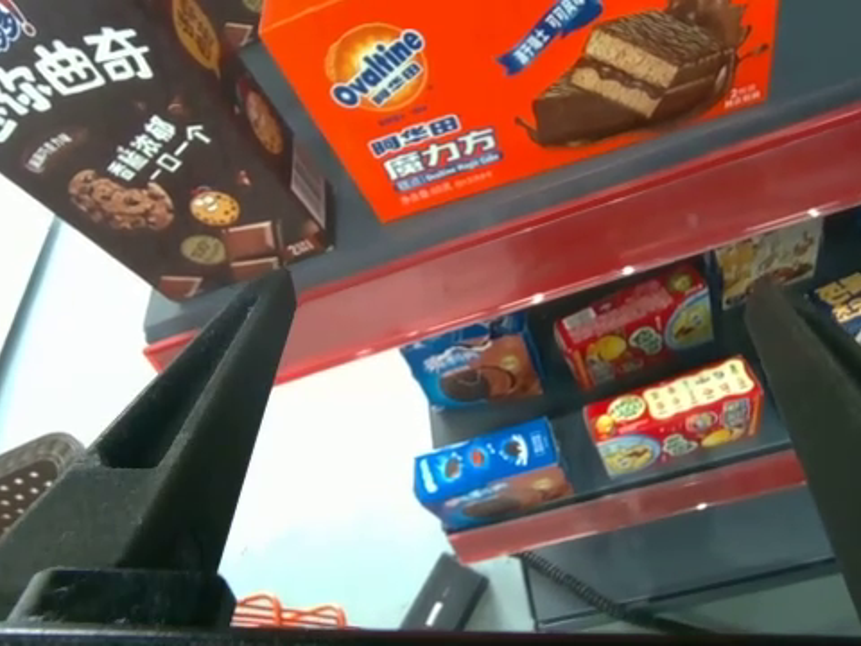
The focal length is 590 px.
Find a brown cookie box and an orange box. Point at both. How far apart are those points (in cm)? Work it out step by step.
Brown cookie box: pixel (115, 144), depth ≈ 19.0 cm
Orange box: pixel (528, 90), depth ≈ 20.3 cm
Offset across the image ≈ 13.7 cm
Depth offset = 20.3 - 19.0 = 1.3 cm
Straight-line distance = sqrt(offset across the image^2 + depth offset^2) = sqrt(13.7^2 + 1.3^2) = 13.8 cm
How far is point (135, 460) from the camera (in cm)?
8.2
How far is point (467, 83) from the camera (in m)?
0.198
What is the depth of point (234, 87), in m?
0.195
